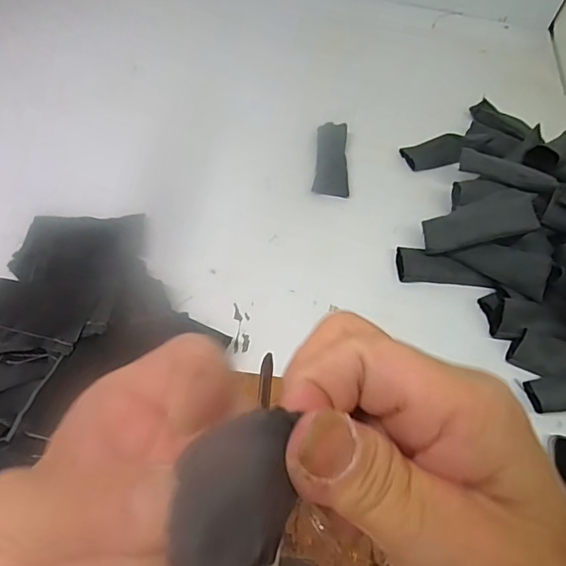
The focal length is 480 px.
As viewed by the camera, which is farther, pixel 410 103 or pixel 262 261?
pixel 410 103

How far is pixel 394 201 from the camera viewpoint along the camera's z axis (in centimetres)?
55.1

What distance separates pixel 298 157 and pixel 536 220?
0.27 m

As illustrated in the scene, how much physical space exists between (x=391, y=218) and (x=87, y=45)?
48.2cm

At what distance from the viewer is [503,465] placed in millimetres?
111

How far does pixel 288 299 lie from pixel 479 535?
37.3cm

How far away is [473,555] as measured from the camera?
0.10 m

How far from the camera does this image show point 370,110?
634mm

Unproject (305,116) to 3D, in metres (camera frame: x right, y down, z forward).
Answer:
(0.030, -0.217, 0.623)

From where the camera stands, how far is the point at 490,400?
11.8 centimetres

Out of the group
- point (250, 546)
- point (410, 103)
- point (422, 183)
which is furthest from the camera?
point (410, 103)

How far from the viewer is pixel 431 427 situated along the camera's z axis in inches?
4.68

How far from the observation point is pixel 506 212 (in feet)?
1.53

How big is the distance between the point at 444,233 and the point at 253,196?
0.21 meters

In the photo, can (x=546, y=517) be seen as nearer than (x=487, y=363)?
Yes

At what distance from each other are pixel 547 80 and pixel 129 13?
0.65 metres

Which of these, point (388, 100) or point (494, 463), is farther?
point (388, 100)

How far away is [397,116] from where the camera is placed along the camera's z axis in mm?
630

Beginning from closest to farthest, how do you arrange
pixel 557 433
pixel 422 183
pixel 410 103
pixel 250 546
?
pixel 250 546 → pixel 557 433 → pixel 422 183 → pixel 410 103

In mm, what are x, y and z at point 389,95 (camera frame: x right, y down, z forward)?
(143, -251, 642)

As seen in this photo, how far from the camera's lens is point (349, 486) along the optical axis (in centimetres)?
11.3

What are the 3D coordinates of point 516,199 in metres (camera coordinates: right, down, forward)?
(0.230, -0.082, 0.471)

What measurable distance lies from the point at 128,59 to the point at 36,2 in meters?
0.19
